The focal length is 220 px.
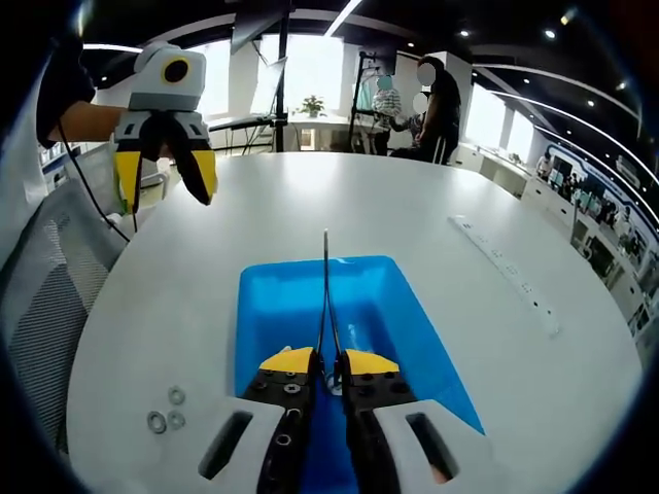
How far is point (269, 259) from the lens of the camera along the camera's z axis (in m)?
0.242

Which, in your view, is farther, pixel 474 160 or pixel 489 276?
pixel 474 160

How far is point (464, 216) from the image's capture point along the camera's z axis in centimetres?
39.3

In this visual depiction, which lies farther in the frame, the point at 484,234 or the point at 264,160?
the point at 264,160

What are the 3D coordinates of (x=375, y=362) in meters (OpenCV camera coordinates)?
(0.021, 0.052, 0.091)

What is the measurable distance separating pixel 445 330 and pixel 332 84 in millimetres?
4173

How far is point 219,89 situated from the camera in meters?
2.783

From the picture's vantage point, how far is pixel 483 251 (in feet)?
0.967

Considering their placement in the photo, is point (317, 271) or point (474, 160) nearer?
point (317, 271)

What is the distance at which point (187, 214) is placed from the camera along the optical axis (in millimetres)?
309

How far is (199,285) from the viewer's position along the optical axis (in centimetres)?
19.9

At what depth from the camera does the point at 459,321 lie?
0.189 meters

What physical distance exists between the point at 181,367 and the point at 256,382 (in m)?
0.116

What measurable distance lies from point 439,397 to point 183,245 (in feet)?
1.050

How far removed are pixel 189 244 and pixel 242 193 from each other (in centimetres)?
16.4

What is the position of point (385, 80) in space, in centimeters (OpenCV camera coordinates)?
(48.3, -151.5, 144.3)

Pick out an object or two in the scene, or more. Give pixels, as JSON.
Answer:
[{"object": "tweezers", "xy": [326, 283]}]

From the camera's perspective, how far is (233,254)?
0.243 metres
